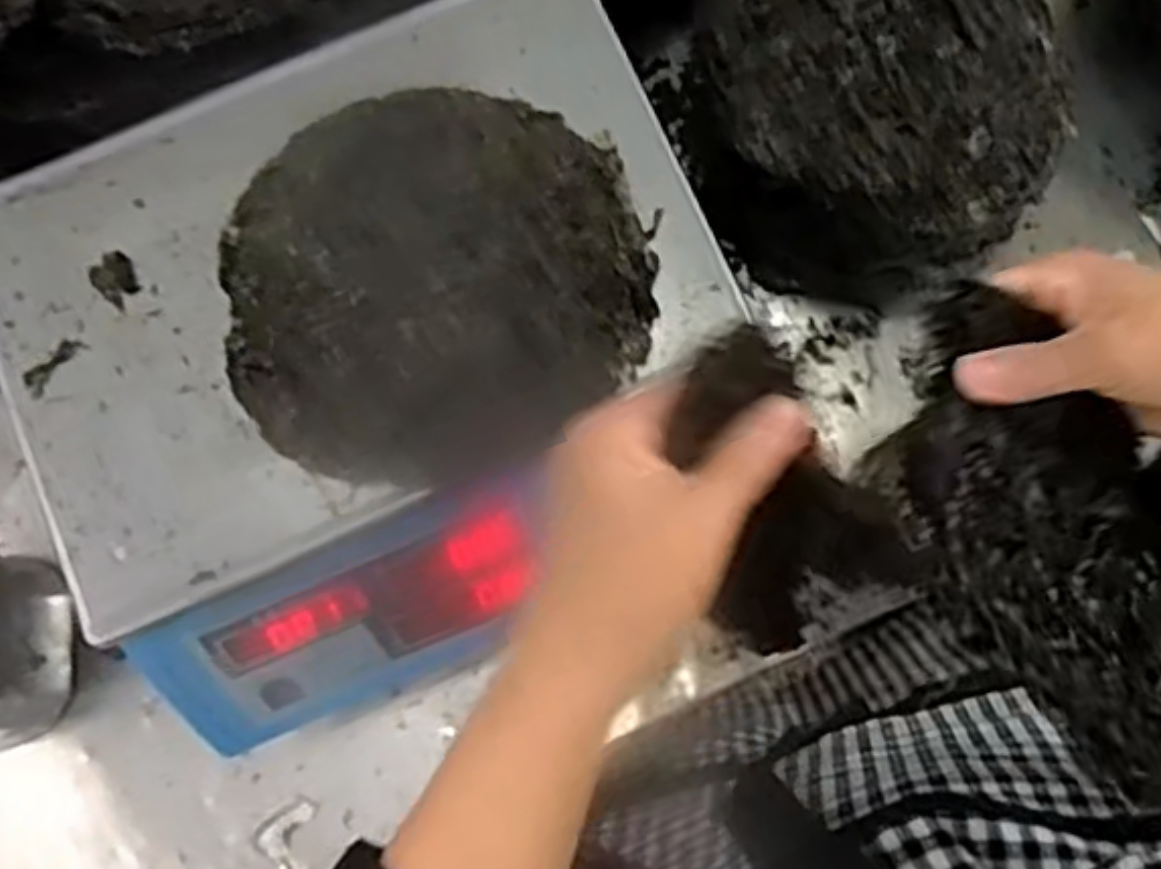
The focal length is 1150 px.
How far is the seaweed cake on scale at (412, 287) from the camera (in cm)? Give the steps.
Endpoints: (218, 271), (658, 271)
Actual span ≈ 20.6 cm
Span in pixels = 658 - 218 = 440 px
Depth = focal length * actual span / span in pixels = 1150 * 20.6 / 440 = 53.8 cm
